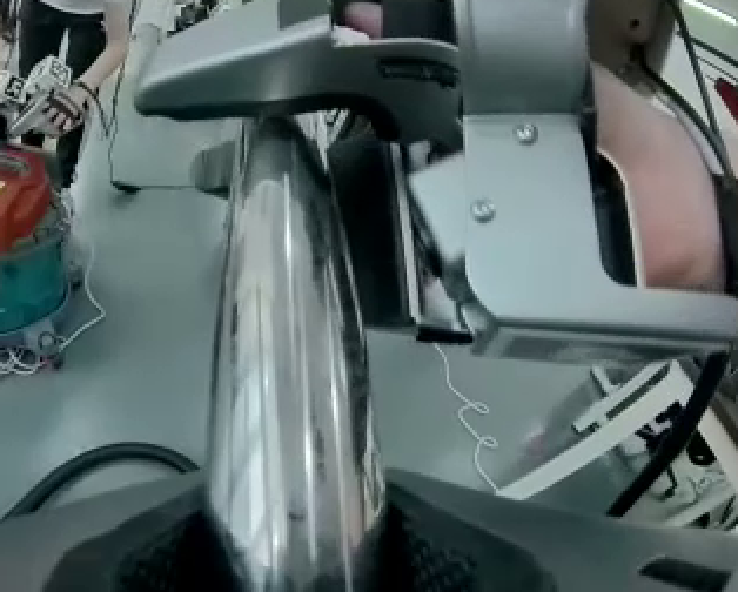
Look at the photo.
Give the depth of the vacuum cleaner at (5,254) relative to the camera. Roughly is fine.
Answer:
That's 18 inches.
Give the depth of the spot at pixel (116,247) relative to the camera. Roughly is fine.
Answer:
That's 43 inches.
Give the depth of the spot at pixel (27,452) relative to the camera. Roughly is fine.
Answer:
That's 20 inches.
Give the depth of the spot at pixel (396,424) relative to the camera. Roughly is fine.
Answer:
That's 47 inches.
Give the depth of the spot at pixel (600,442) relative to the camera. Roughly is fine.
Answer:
That's 31 inches.
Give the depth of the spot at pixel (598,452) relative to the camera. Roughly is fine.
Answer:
That's 31 inches.
